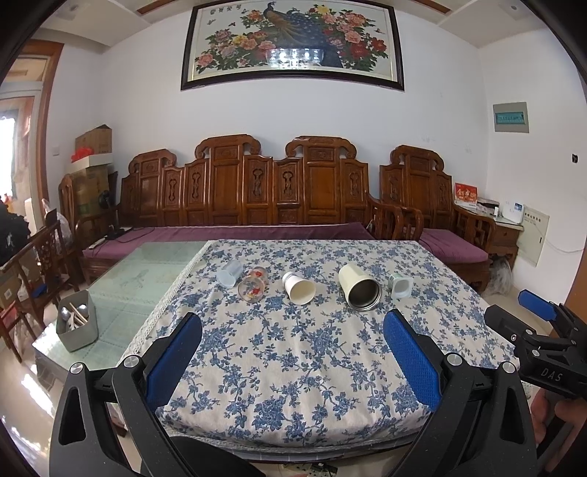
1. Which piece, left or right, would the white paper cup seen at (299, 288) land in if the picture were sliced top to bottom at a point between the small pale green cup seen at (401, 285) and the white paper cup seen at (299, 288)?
left
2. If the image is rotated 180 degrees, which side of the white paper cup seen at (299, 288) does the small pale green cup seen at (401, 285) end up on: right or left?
left
